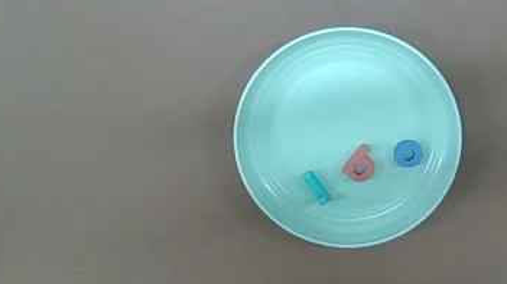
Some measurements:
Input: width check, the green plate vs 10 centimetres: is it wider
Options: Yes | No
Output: Yes
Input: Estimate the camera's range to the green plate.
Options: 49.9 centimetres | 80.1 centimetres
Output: 49.9 centimetres
